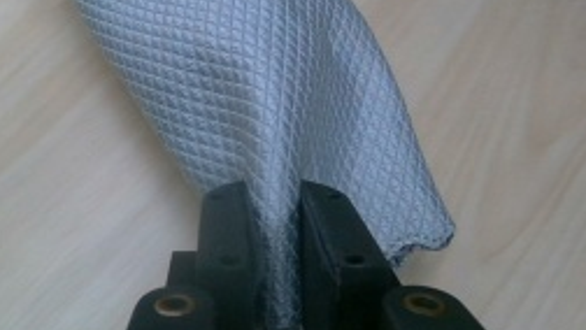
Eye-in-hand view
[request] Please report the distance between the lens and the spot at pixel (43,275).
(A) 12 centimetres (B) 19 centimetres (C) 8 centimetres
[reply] A
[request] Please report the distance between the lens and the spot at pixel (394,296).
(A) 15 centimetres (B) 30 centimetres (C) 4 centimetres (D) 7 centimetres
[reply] D
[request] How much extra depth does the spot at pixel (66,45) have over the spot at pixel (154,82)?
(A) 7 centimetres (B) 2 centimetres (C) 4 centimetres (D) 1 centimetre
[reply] C
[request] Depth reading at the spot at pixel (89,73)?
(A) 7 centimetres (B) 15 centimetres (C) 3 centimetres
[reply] B
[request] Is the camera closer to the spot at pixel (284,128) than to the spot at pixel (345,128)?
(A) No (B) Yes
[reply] B
